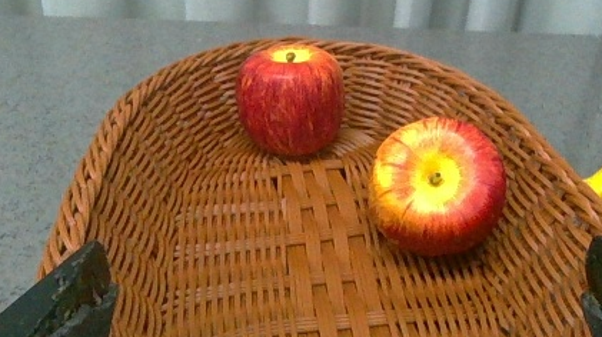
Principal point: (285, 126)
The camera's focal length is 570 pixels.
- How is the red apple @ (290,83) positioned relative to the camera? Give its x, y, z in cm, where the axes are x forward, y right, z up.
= 33.8, 0.3, 2.6
